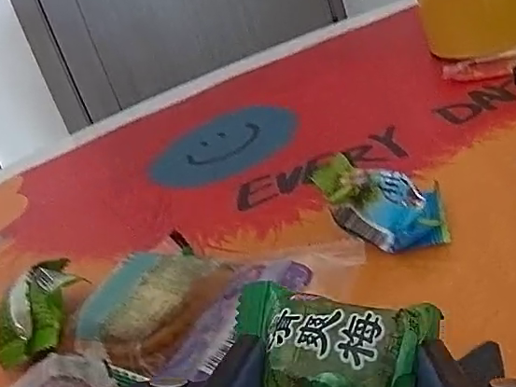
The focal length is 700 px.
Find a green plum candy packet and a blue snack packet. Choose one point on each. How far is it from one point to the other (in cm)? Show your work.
Green plum candy packet: at (29, 317), depth ≈ 27.1 cm
Blue snack packet: at (382, 207), depth ≈ 27.7 cm
Gap in the image plane ≈ 15.6 cm
Depth gap = 27.7 - 27.1 = 0.6 cm
Straight-line distance = sqrt(gap in the image plane^2 + depth gap^2) = sqrt(15.6^2 + 0.6^2) = 15.6 cm
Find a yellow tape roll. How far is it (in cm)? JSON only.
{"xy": [475, 1], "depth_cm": 40.4}
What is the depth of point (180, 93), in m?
0.519
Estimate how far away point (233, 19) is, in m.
1.907
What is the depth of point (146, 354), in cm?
24.9
